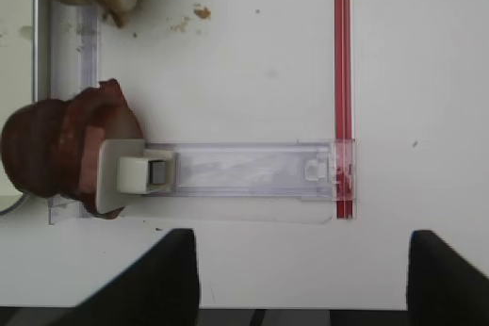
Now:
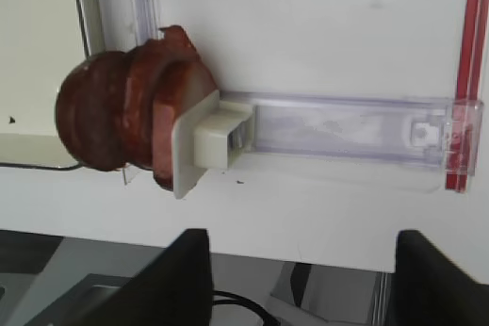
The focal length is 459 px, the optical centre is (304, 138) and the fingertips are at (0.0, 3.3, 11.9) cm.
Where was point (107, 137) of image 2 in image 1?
[42, 165]
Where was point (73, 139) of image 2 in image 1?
[12, 154]
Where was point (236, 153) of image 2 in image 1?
[155, 189]
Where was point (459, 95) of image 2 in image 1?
[338, 136]
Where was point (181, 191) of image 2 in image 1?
[102, 206]
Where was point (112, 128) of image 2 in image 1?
[48, 156]
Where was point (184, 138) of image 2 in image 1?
[109, 164]
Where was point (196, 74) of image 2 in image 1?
[125, 114]
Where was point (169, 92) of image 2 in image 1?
[100, 120]
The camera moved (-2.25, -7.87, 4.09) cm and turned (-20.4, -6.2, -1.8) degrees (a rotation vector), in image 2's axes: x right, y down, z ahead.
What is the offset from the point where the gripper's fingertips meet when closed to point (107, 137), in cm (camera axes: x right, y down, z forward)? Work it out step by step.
In image 1: (42, 165)
Lens distortion: small
Corrected for the turn = (42, 165) rotated by (20.4, 6.2, 1.8) degrees = (96, -7)
Shift in y = -7 - 137 = -144 px
Pixels from centre = -7 - 138 = -145 px
Depth = (focal length * move down - pixels from centre * move ahead) / shift = (459 * (-7.87) - (-145) * 4.09) / (-144) = (-3612.33 - (-593.05)) / (-144) = -3019.28 / (-144) = 21.0 cm
Right of the camera = (x - centre x) * depth / focal length = (107 - 304) * 21.0 / 459 = -9.0 cm
Down from the camera = (y - centre y) * depth / focal length = (137 - 138) * 21.0 / 459 = 0.0 cm
Offset = (right, down, depth) - fingertips = (-9.0, 0.0, 21.0) - (0.0, 3.3, 11.9) = (-9.0, -3.3, 9.1) cm
Would closing now pinch that exact spot? no
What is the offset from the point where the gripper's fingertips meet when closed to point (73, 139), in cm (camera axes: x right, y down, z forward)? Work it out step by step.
In image 1: (12, 154)
Lens distortion: small
Corrected for the turn = (12, 154) rotated by (20.4, 6.2, 1.8) degrees = (66, -19)
Shift in y = -19 - 139 = -158 px
Pixels from centre = -19 - 138 = -157 px
Depth = (focal length * move down - pixels from centre * move ahead) / shift = (459 * (-7.87) - (-157) * 4.09) / (-158) = (-3612.33 - (-642.13)) / (-158) = -2970.2 / (-158) = 18.8 cm
Right of the camera = (x - centre x) * depth / focal length = (73 - 304) * 18.8 / 459 = -9.5 cm
Down from the camera = (y - centre y) * depth / focal length = (139 - 138) * 18.8 / 459 = 0.0 cm
Offset = (right, down, depth) - fingertips = (-9.5, 0.0, 18.8) - (0.0, 3.3, 11.9) = (-9.5, -3.3, 6.9) cm
Would closing now pinch that exact spot? no
